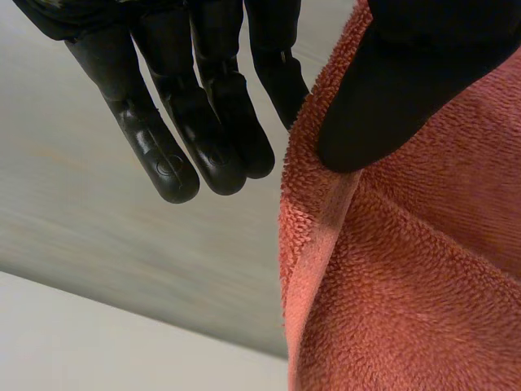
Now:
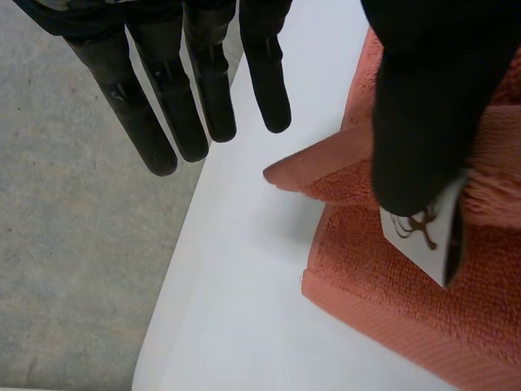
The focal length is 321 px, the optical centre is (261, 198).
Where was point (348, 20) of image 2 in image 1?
out of view
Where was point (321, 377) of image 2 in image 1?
out of view
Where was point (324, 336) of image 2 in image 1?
out of view
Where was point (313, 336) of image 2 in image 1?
out of view
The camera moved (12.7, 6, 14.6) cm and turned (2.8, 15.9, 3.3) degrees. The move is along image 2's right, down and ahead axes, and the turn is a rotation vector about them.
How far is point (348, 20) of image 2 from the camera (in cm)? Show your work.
In image 1: out of view, so can't triangulate
Depth ≈ 26.0 cm
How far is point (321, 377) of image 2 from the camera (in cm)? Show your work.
In image 1: out of view, so can't triangulate
Depth ≈ 16.0 cm
